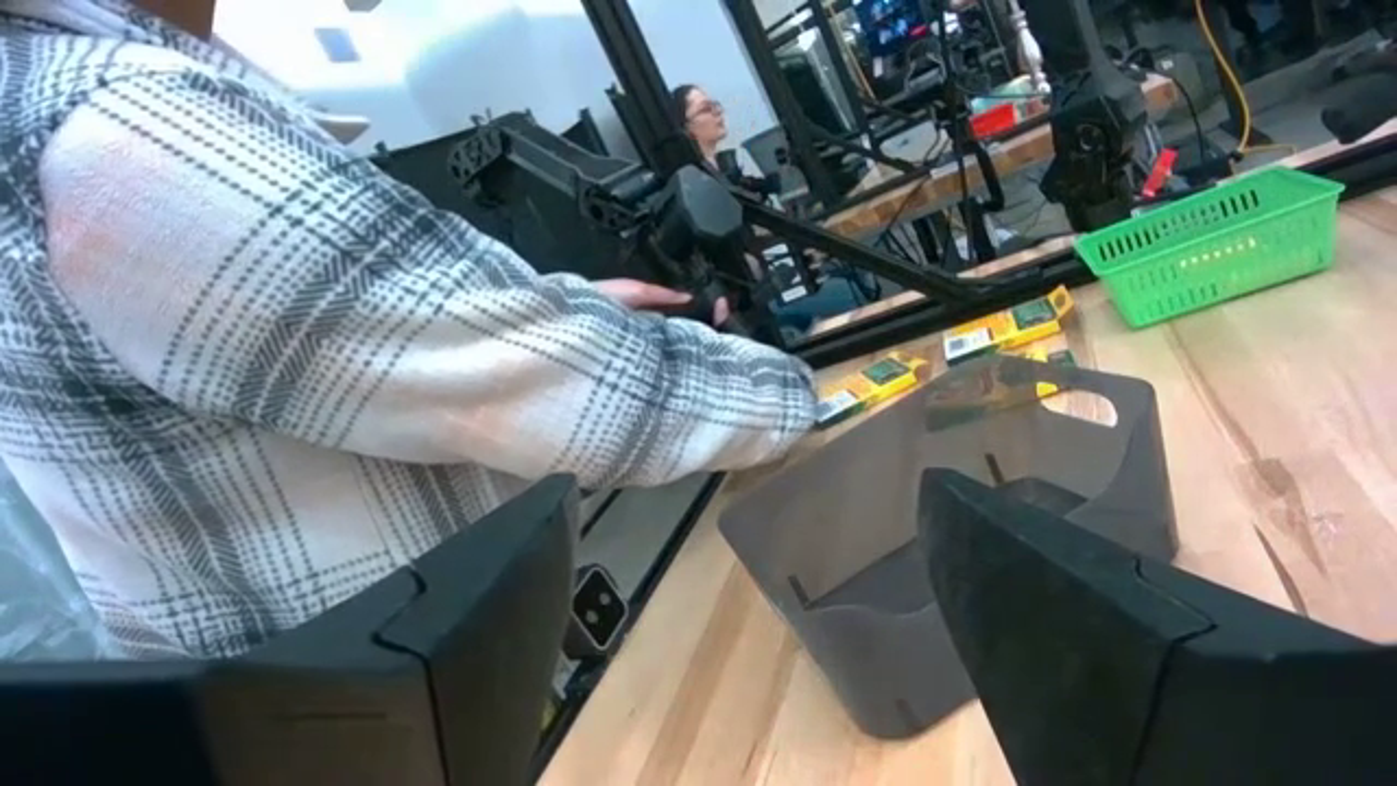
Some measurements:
check: width of the plaid sleeve < 4 inches? Answer yes or no.
No.
